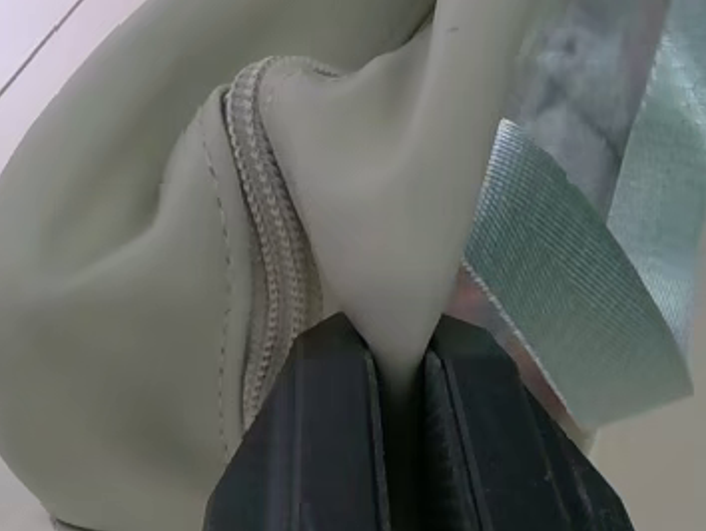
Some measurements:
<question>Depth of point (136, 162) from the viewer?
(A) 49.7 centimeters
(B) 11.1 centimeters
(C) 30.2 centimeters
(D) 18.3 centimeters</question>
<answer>B</answer>
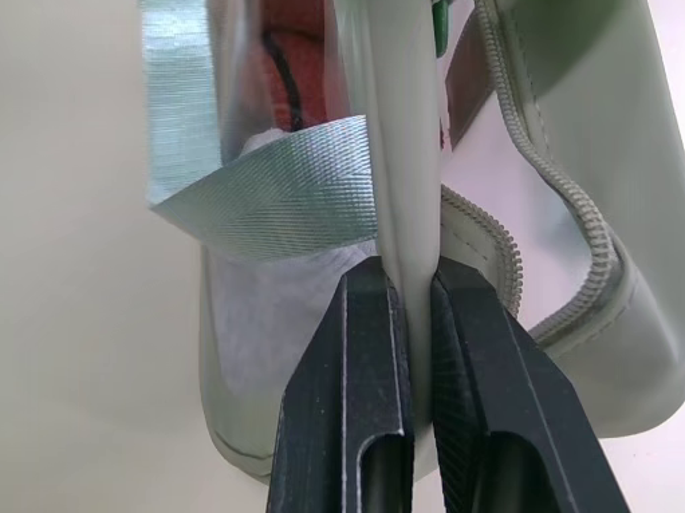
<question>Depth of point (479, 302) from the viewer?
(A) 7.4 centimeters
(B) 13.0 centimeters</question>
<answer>A</answer>
